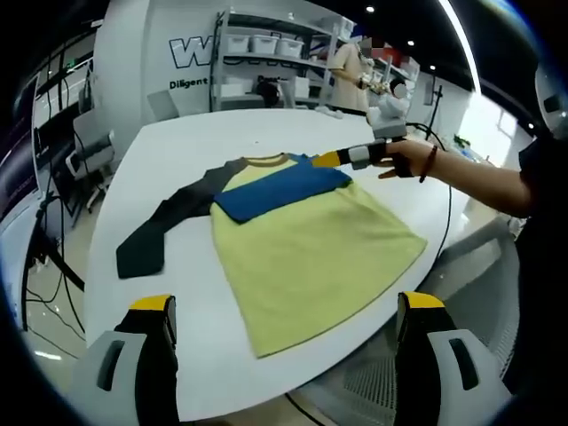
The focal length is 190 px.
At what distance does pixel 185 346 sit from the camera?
151 millimetres

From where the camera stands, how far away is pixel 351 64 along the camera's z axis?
1208 mm

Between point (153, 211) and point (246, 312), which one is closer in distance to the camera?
point (246, 312)

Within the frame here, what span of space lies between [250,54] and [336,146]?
1803 millimetres

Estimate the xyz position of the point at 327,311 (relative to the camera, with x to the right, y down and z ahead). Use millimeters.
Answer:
(49, 124, 213)

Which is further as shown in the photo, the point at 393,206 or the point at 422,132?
the point at 422,132

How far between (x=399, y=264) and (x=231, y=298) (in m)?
0.28

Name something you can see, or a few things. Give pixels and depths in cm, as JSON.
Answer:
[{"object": "desk", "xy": [177, 150], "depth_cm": 50.7}]

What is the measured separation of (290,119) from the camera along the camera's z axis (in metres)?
0.90

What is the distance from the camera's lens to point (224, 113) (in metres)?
0.92

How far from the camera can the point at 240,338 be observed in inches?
6.86

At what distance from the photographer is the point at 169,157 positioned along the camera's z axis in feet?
1.54

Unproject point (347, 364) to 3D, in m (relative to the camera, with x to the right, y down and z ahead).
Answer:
(0.069, 0.176, 0.159)

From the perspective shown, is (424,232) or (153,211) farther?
(424,232)

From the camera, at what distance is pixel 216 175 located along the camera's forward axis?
0.41m

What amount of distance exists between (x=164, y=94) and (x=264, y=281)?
85.93 inches

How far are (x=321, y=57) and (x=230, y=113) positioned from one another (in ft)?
7.82

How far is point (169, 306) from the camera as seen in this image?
84mm
